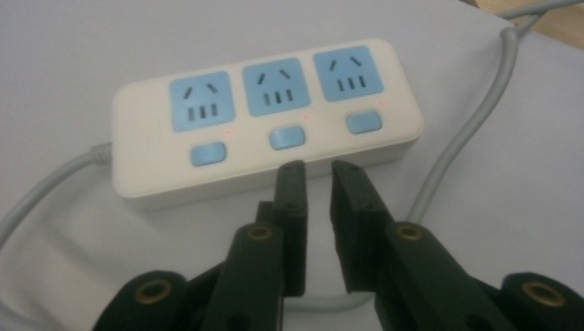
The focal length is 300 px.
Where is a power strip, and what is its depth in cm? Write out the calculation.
Position in the image: (314, 106)
Opposite edges: (113, 151), (412, 93)
Span in pixels = sqrt((412 - 113)^2 + (151 - 93)^2) = 305 px
Physical span ≈ 16.5 cm
Depth = focal length * physical span / span in pixels = 300 * 16.5 / 305 = 16.2 cm
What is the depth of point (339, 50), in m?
0.18
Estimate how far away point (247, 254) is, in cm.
6.3
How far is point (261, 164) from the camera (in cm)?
15.4
